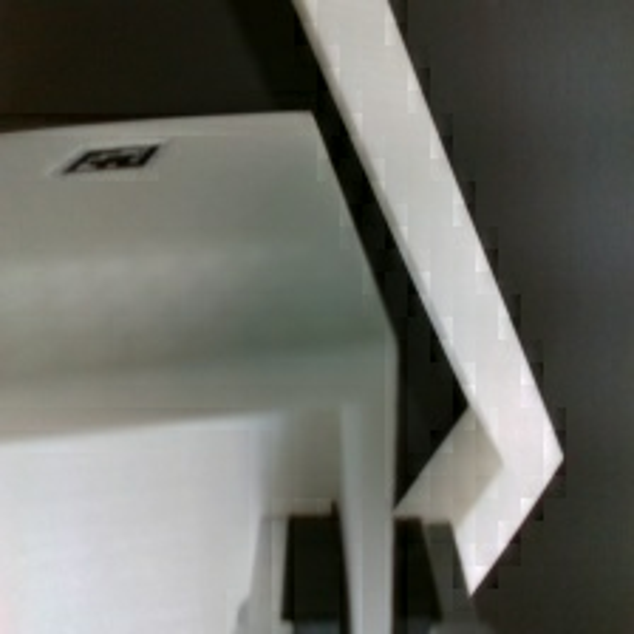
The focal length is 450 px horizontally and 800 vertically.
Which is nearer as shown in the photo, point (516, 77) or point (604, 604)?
point (516, 77)

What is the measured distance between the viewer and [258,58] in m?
0.162

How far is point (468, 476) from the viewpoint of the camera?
19.2cm

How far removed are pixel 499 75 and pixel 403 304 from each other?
0.063 metres

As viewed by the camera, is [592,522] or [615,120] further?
[592,522]

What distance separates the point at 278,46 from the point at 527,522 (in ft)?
0.575

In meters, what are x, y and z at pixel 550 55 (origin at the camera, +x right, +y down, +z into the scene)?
(0.091, -0.058, 0.179)

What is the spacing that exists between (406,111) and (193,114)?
2.98 inches

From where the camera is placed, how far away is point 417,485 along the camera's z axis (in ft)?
0.681

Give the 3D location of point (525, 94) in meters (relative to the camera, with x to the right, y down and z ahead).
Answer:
(0.082, -0.049, 0.180)

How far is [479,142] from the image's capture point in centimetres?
18.1

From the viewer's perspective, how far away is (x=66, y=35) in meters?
0.151

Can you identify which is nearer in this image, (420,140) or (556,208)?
(420,140)

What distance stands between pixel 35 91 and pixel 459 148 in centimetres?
15.6

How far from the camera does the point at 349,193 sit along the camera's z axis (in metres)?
0.177

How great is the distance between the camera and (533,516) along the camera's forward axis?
0.224 meters

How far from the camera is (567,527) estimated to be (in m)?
0.229

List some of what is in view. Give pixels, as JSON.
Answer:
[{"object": "wall", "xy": [363, 525]}]
